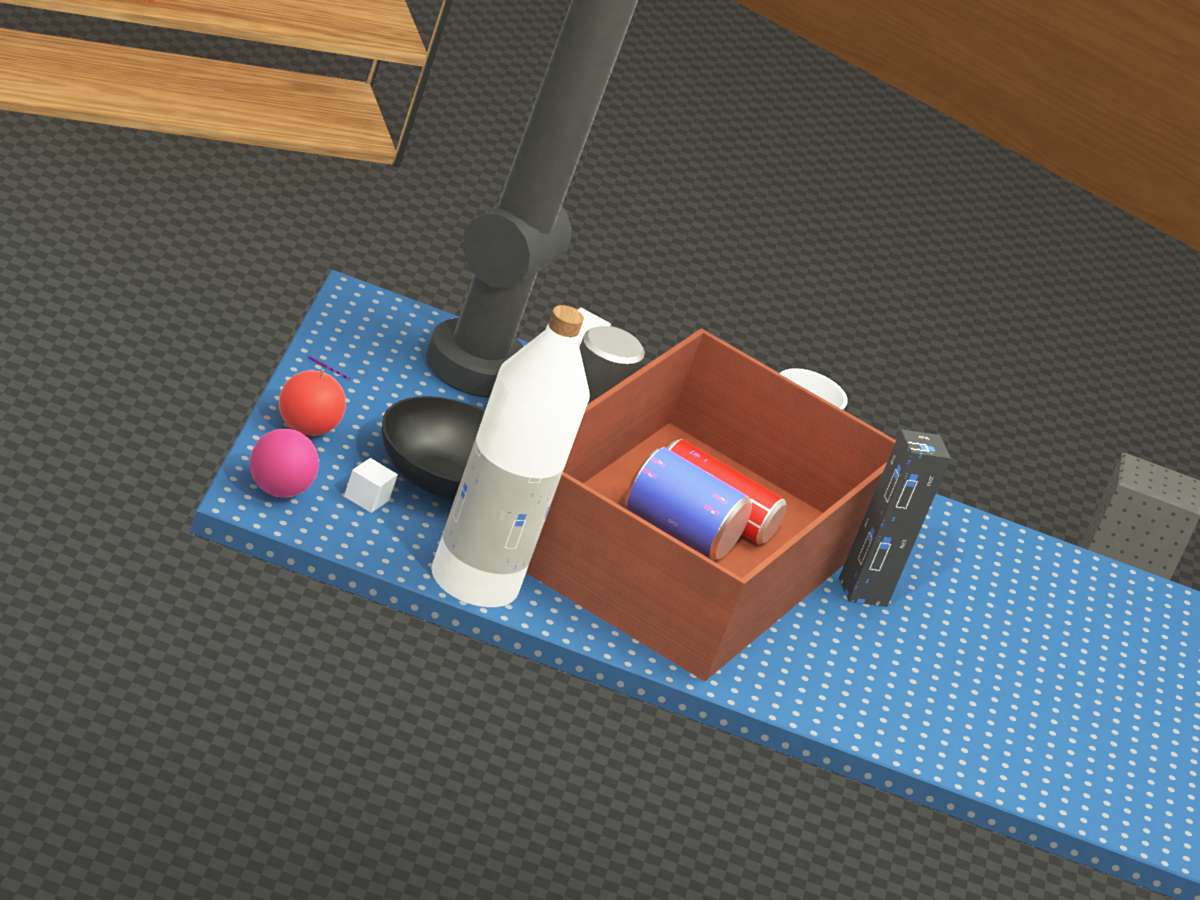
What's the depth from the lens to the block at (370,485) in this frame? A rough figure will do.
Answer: 3.6 m.
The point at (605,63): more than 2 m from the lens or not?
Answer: Yes.
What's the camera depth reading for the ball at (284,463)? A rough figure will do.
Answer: 3.5 m.
